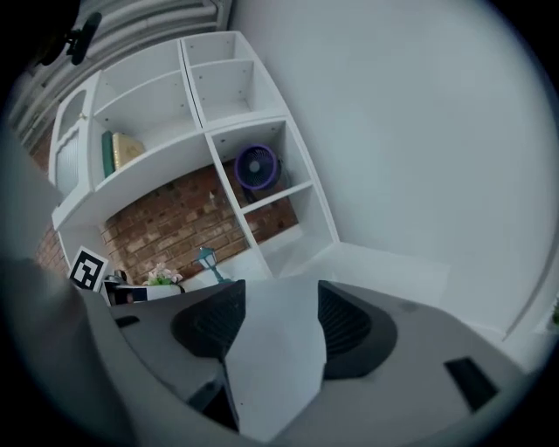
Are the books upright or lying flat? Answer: Upright
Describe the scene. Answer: A wide, tilted view shows a white shelving unit against a brick-patterned backing, next to a plain pale wall. The shelves hold a few items, including a round purple object and some books, with flowers and a small lantern-like object lower down. Gripper fingers with dark ribbed pads reach in from the bottom of the view.
Looking at this photo, what's the depth of the purple fan at x=255, y=166? Answer: 0.411 m
What's the distance from my viewpoint to the spot at x=324, y=244? Answer: 0.506 m
I'd like to know the distance between the spot at x=287, y=112 and the purple fan at x=255, y=166. Answer: 0.233 m
